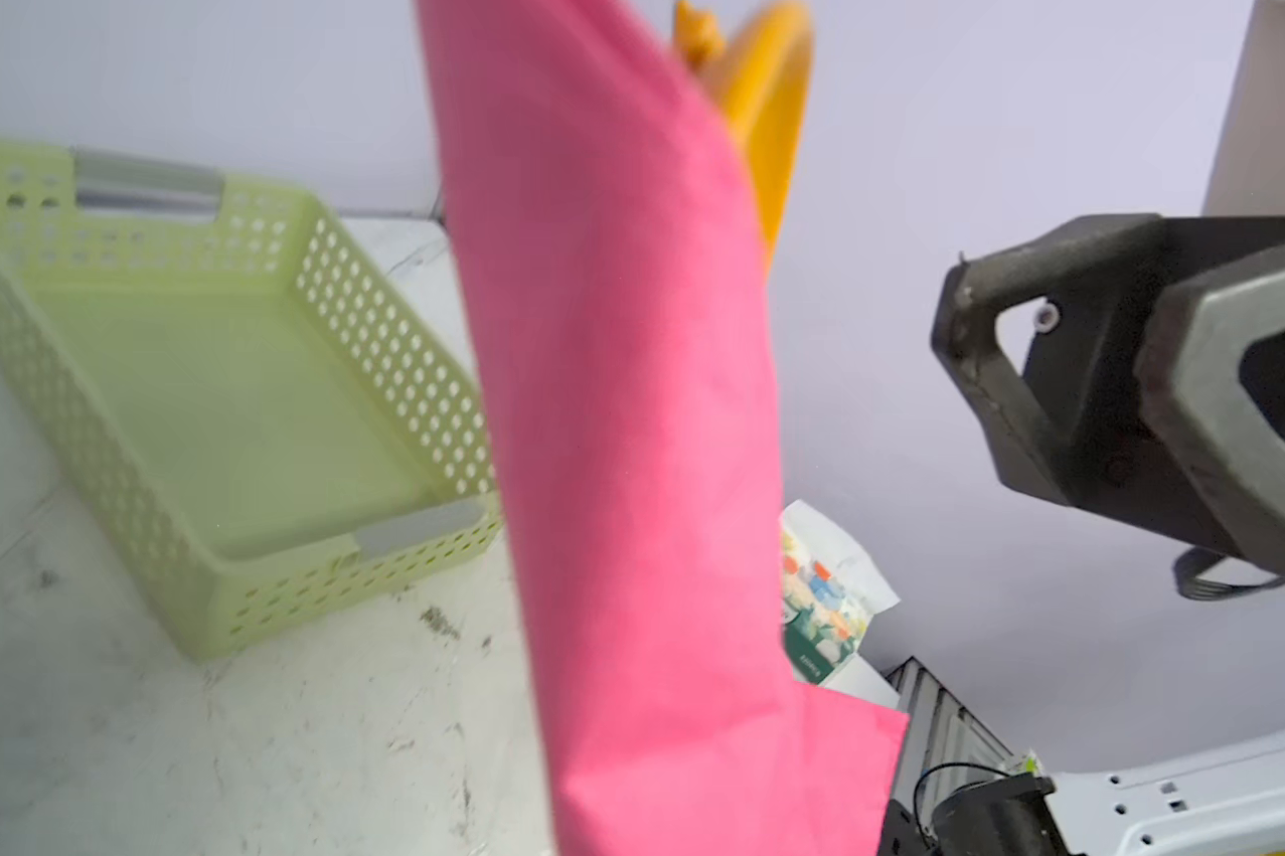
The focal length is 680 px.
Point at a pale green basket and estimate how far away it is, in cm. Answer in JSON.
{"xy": [260, 416], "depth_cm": 44.9}
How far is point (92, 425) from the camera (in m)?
0.319
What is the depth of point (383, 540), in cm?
34.8
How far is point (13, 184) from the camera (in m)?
0.371
